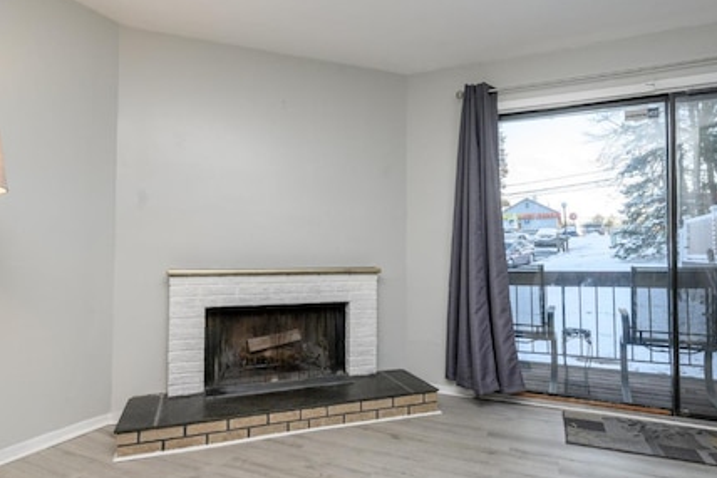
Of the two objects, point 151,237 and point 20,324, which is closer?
point 20,324

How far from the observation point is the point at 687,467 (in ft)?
7.13

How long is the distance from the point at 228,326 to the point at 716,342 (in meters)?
3.25

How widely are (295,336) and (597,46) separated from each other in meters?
3.00

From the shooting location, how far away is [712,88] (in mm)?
2707

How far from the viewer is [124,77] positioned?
115 inches

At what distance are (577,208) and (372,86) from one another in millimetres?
1844

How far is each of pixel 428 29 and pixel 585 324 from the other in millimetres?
2369

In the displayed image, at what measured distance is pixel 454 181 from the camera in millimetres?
3394

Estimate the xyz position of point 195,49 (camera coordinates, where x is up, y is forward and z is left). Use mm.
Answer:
(1307, 3050, 1118)

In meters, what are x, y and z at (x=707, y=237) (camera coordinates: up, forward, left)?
(0.01, 2.74, -2.28)

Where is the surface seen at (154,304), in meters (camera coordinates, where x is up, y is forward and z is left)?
(-0.43, 2.93, 1.34)

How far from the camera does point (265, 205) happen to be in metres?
3.21

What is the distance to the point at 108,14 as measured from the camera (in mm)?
2794

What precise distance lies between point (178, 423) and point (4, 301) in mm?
1103

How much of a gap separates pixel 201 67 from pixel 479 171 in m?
2.11

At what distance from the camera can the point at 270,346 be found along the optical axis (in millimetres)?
3201

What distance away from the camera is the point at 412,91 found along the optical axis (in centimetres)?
360

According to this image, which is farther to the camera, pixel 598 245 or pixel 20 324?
pixel 598 245

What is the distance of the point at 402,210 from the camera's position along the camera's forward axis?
11.8ft
